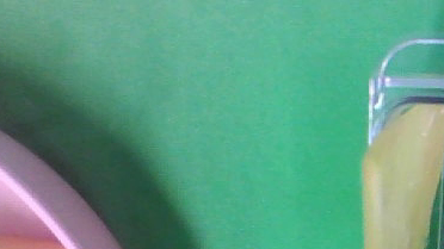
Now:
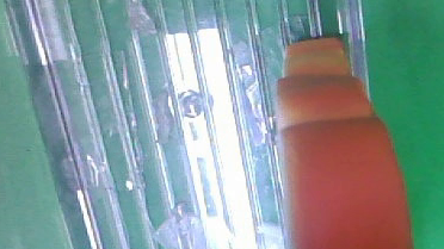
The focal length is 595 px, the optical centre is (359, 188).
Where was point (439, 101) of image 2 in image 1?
out of view
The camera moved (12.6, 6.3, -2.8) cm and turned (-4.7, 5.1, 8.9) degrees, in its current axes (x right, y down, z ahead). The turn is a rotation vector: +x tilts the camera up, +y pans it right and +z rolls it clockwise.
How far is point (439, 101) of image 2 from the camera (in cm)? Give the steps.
Match in image 1: out of view, so can't triangulate
Depth ≈ 23.0 cm
